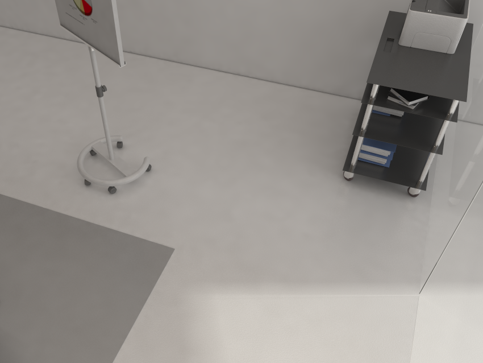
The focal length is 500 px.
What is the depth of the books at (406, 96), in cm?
313.5
